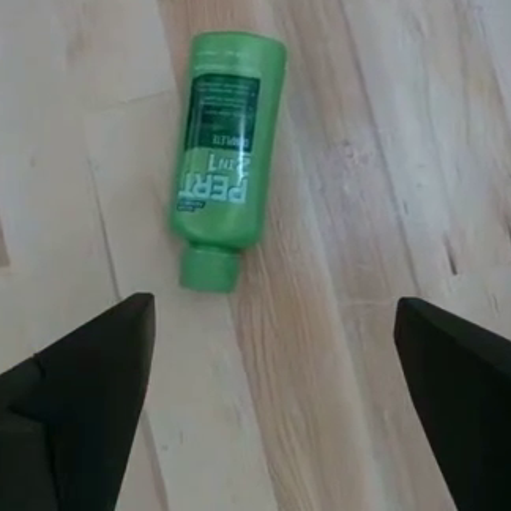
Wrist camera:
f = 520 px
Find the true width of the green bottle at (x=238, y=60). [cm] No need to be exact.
3 centimetres

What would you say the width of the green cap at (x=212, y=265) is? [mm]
22 millimetres

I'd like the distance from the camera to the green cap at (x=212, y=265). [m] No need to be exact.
0.19 metres

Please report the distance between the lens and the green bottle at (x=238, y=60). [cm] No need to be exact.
19 centimetres

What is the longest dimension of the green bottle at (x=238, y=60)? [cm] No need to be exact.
10 centimetres

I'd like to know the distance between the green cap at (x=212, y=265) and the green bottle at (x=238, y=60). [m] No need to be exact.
0.08 metres

